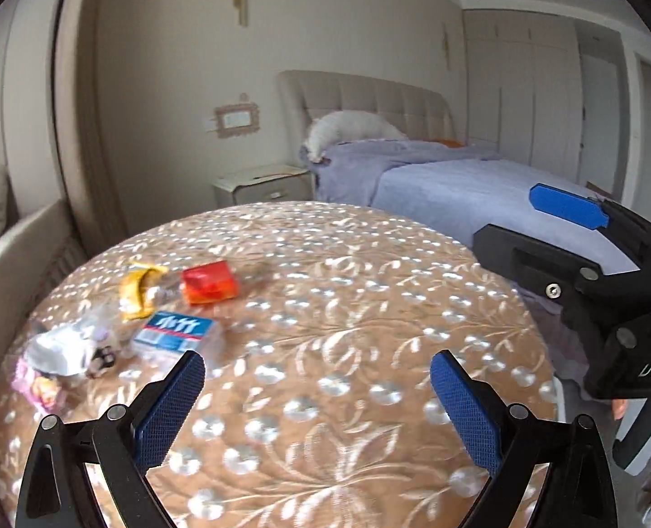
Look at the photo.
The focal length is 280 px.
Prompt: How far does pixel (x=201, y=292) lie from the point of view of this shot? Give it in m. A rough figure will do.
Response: 0.27m.

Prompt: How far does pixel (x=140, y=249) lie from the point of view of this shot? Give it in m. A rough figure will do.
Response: 0.46m.

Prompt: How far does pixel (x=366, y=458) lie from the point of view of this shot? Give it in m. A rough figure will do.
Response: 0.15m.

